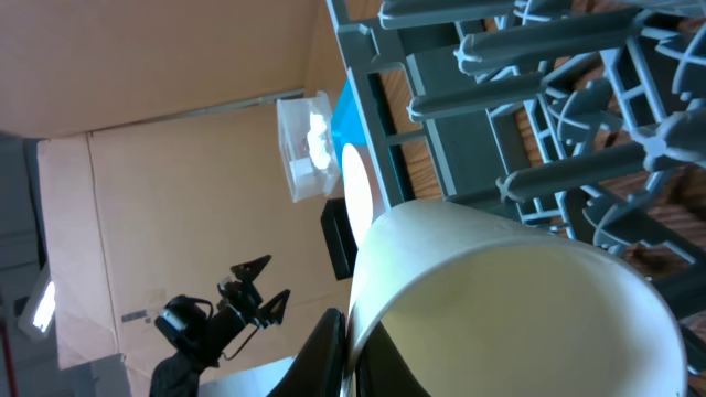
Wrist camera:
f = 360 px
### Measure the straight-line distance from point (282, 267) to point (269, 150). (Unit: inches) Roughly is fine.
14 in.

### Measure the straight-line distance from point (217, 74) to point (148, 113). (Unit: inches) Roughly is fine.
10 in.

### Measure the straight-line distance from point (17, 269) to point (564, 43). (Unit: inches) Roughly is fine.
123 in.

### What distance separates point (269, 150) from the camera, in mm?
1110 mm.

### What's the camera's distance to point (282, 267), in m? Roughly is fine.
1.08 m.

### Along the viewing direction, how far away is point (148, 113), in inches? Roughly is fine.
38 in.

